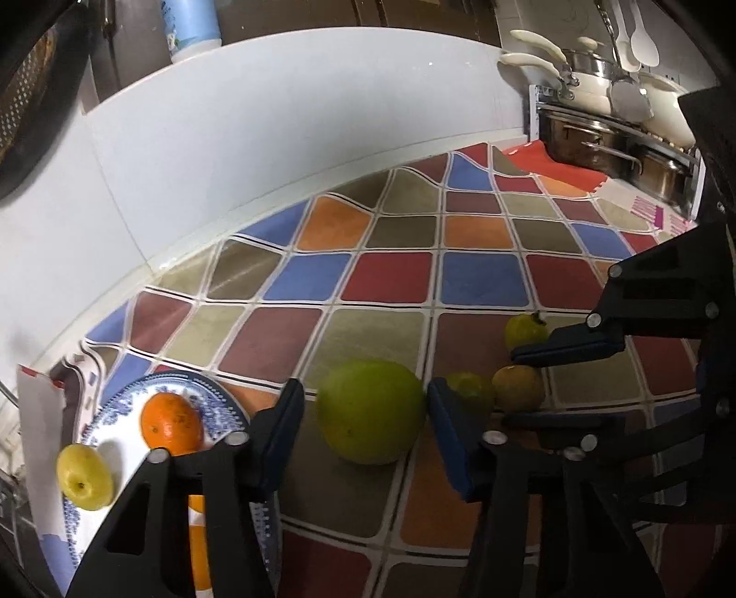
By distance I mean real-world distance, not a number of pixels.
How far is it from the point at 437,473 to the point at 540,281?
0.540 ft

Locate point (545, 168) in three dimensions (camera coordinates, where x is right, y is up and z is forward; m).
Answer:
(0.325, 0.259, 0.383)

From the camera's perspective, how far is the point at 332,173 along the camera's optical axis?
30.5cm

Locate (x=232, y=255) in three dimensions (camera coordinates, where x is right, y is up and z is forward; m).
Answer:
(-0.133, 0.058, 0.258)

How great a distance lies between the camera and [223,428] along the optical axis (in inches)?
5.39

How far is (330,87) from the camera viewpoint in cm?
24.5

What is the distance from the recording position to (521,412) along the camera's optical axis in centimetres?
11.6

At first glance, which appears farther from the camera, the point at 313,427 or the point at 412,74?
the point at 412,74

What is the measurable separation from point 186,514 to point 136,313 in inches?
10.22

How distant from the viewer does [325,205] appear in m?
0.287

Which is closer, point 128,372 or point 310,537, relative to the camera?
point 310,537

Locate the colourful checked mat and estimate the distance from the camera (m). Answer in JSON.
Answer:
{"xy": [391, 281], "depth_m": 0.223}

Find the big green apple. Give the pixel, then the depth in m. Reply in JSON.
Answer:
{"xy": [371, 411], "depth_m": 0.103}

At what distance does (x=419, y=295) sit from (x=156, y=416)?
0.193 metres

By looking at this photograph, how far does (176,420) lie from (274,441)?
0.309 feet

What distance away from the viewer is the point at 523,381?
0.116 m

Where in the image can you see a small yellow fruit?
(84, 476)

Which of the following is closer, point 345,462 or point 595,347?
point 595,347

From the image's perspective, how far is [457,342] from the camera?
0.168 m

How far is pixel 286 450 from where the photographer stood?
0.081m
